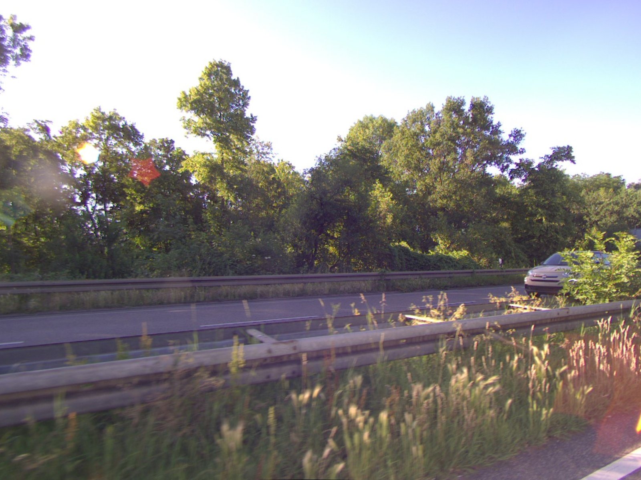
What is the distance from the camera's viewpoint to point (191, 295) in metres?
12.4

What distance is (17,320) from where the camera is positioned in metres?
8.53

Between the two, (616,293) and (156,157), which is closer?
(616,293)

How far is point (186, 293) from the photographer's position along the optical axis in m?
12.2

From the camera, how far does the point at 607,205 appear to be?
2554 inches

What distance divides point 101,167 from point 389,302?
137ft

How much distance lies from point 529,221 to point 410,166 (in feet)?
40.4

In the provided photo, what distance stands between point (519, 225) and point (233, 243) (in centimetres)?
3110

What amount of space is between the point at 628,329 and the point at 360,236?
50.3 ft

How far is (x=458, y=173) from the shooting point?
3682 centimetres

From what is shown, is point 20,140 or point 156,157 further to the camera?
point 156,157

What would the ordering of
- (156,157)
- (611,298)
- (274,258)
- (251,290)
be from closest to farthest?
(611,298) < (251,290) < (274,258) < (156,157)

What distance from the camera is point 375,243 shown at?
21230mm

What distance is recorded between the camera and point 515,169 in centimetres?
4021

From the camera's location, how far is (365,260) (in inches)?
838

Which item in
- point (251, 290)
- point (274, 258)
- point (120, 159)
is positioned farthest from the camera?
point (120, 159)

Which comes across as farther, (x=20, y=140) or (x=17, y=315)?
(x=20, y=140)

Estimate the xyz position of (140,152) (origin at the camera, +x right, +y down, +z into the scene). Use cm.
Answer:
(-1932, -901, 4199)

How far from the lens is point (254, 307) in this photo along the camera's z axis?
1071cm

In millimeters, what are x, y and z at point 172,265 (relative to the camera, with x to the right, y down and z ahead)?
(-5146, 848, 13575)

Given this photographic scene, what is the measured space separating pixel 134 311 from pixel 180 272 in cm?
501

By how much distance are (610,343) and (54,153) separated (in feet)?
186

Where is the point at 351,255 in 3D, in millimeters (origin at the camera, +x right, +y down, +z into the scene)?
(1836, 875, 23905)
